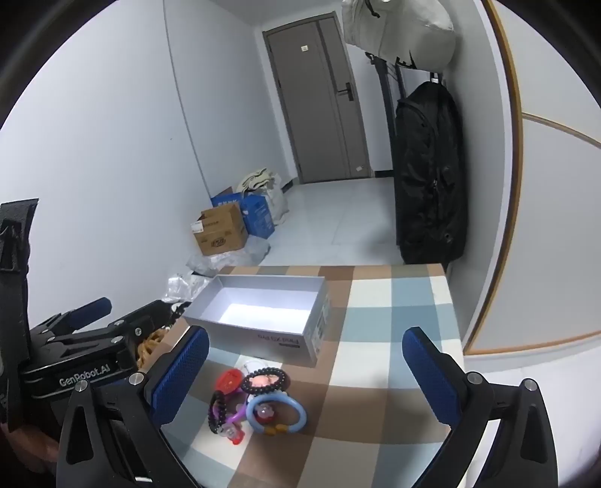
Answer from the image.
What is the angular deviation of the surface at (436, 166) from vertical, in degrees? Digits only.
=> 2
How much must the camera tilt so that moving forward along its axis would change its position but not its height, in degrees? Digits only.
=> 27
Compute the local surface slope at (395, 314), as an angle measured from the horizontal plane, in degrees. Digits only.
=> 0
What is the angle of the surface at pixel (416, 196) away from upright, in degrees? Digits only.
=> 2
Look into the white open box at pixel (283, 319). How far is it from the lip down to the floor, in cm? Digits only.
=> 6.0
